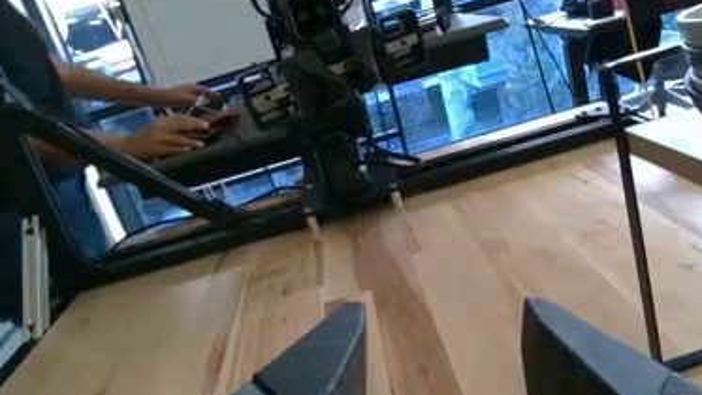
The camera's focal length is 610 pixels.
How far away does the spot at x=414, y=341 sit from the point where this was shot? I need it in cm. A rough figure will do. Spell it out. Forty-five centimetres
Does the spot at x=441, y=275 appear closer to the camera than the spot at x=224, y=0 in this picture? Return a boolean. True
How far is the spot at x=384, y=31 from where the picture was taken? I need it in cm. A rough figure will do. Spell it out. Sixty-one centimetres
So is the spot at x=360, y=202 further from the camera than 100 centimetres, would you say? Return a boolean. False
How much distance separates the camera from the spot at x=79, y=15? I need it in cm. A rough figure will do. Spell it out. Three hundred forty-eight centimetres
If I'm looking through this camera, how far away is the spot at x=606, y=19? I need it in cm. A rough figure will do. Spell it out. Two hundred twenty-nine centimetres
Find the real distance, not the image one, between the spot at x=224, y=0 and the spot at x=414, y=341. I need it in cm. A rough figure will do. Spell it out. Three hundred fourteen centimetres
